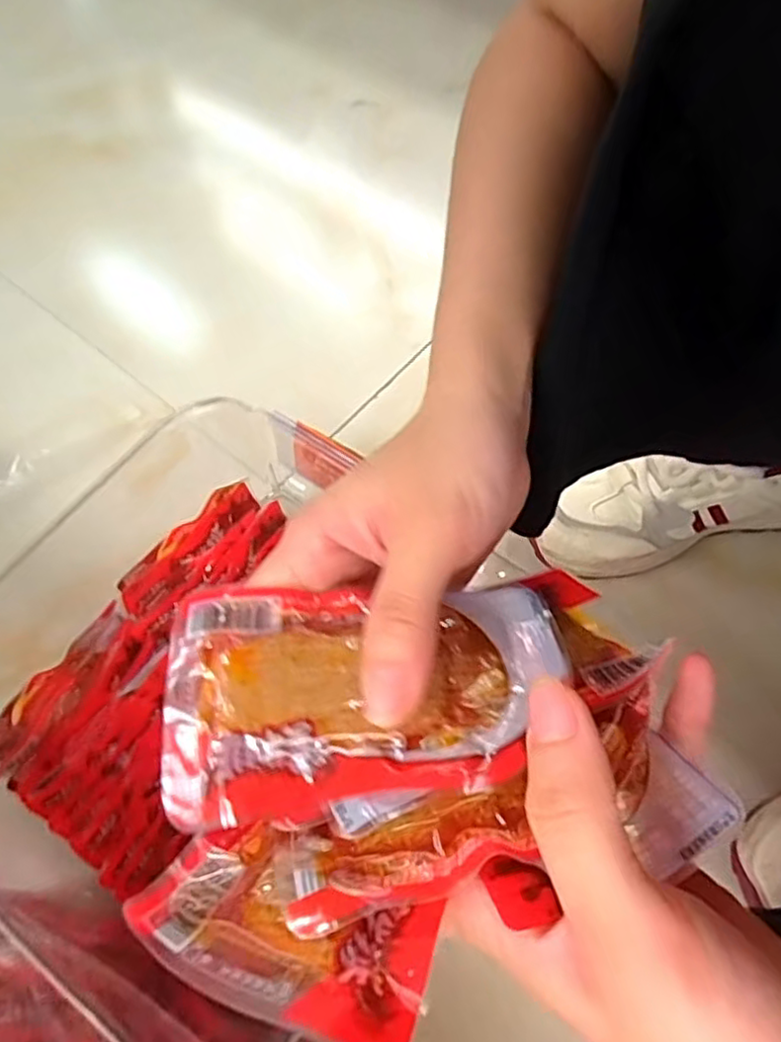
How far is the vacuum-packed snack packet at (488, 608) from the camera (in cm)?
19.4
